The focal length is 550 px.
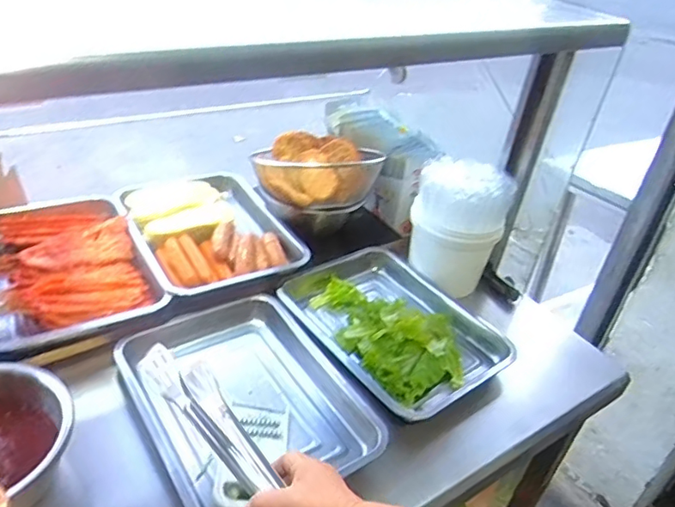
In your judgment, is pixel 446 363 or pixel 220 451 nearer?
pixel 220 451

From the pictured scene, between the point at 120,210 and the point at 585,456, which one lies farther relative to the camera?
the point at 585,456

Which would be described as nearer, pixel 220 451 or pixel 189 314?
pixel 220 451

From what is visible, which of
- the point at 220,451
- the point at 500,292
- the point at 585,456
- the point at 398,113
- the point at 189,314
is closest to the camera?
the point at 220,451

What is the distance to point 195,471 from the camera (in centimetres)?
67.4

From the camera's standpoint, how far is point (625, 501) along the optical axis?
158.5 centimetres

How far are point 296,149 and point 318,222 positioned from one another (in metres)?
0.153

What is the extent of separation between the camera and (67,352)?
0.770m

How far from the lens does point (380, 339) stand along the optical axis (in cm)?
87.1

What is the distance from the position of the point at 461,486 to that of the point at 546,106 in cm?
59.2

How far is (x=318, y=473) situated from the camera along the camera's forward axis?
1.692 ft

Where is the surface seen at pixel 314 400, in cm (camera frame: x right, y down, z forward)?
(-3.2, 20.9, 78.8)

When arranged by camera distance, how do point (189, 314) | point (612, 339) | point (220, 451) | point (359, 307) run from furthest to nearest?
1. point (612, 339)
2. point (359, 307)
3. point (189, 314)
4. point (220, 451)

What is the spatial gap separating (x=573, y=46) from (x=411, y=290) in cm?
47.4

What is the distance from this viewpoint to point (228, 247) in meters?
0.935

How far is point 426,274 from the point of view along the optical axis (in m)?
1.012

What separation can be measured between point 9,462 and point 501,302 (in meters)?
0.833

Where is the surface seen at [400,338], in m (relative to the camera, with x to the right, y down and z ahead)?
(0.100, 0.135, 0.878)

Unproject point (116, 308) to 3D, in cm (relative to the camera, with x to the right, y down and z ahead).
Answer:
(-32.3, 8.1, 80.7)

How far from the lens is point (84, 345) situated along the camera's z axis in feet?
2.572

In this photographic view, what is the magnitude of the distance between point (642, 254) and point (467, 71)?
2.316 ft

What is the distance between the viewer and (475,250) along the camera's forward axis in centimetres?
96.5

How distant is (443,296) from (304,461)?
0.505 metres
